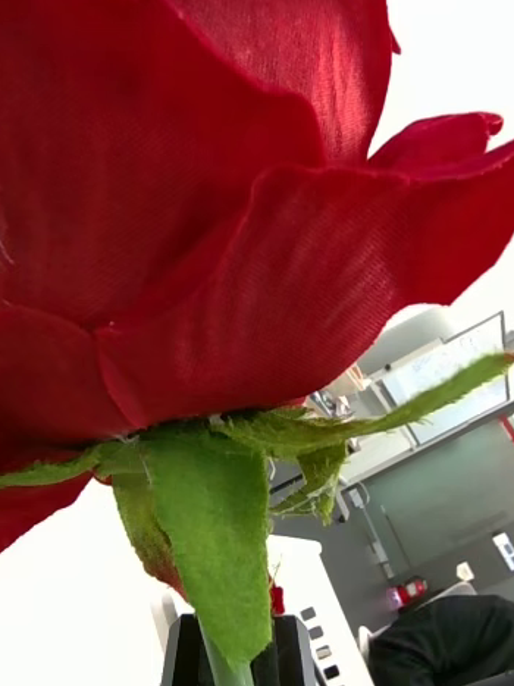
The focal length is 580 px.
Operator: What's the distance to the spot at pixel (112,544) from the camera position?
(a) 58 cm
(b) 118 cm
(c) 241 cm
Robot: a
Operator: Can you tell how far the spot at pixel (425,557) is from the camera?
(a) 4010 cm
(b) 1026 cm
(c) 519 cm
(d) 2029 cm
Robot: c
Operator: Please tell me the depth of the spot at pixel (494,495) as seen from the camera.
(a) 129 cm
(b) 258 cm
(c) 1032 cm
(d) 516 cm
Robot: d
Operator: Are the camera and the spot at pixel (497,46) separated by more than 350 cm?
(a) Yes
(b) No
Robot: b
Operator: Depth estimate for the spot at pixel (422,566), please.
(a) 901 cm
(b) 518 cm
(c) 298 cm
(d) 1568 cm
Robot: b
